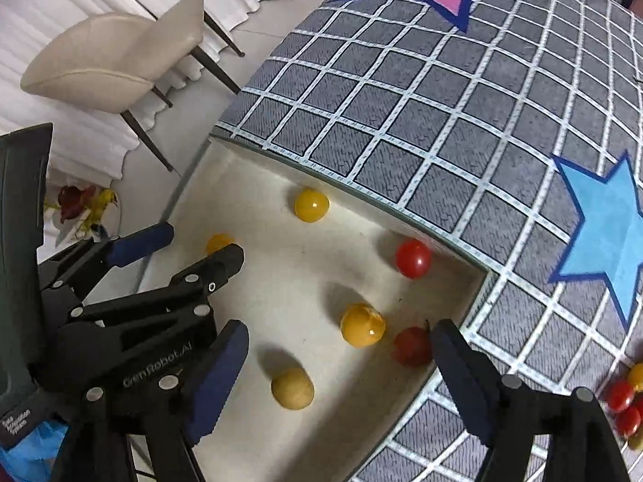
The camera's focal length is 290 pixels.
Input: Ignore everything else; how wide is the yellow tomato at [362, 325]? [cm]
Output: 2.4
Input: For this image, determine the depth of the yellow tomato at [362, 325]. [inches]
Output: 5.7
